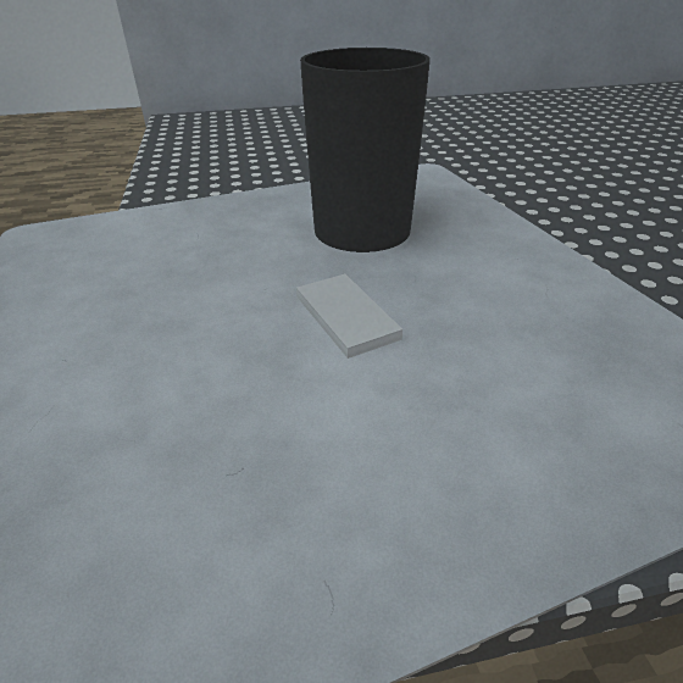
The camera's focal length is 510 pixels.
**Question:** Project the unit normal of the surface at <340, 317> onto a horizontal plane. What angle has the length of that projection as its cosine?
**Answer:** 90°

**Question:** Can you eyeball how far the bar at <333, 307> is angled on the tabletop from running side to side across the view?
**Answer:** 62°

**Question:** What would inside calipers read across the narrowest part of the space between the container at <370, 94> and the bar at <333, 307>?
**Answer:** 4 centimeters

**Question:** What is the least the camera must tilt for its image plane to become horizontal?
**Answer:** 52°

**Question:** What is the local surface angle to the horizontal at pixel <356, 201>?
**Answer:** 88°

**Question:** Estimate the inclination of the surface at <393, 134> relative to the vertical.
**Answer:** 2°

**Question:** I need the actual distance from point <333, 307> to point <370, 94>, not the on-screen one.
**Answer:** 12 centimeters

